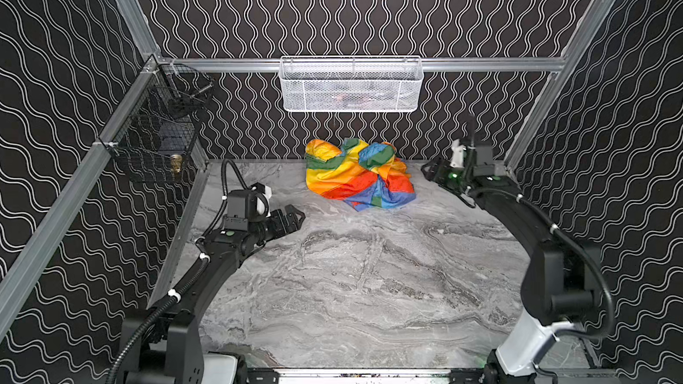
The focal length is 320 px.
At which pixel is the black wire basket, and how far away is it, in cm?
(152, 142), 94.5 cm
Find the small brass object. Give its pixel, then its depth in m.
(175, 159), 0.827 m
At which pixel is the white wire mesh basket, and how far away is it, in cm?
(348, 84), 61.6 cm
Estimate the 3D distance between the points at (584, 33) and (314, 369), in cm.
111.8
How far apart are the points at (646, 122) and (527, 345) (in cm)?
55.0
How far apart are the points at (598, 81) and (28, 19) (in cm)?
124.4
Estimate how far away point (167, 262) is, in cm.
101.7
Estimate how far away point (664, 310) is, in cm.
64.9
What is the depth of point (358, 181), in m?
1.098
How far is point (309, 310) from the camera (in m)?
0.878
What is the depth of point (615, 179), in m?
0.779
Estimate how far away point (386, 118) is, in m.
1.127
